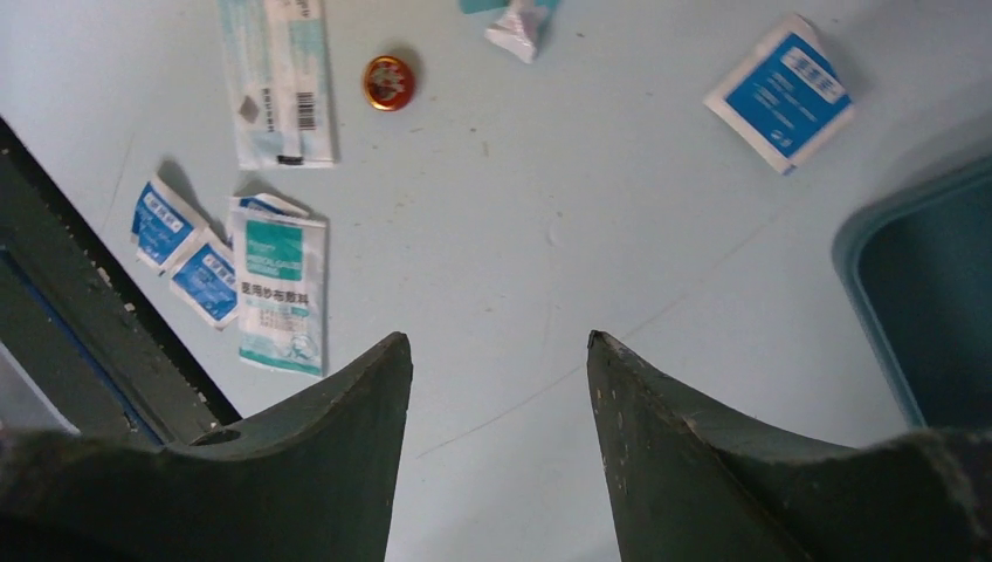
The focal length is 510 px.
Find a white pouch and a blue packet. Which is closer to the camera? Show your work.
White pouch: at (277, 240), depth ≈ 28.8 cm
Blue packet: at (779, 98), depth ≈ 21.1 cm
Depths: 21.1 < 28.8
Answer: blue packet
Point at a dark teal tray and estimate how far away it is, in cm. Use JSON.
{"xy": [914, 245], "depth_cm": 21.7}
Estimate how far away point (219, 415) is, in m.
0.343
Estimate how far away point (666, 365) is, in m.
0.260
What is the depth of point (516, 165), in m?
0.251
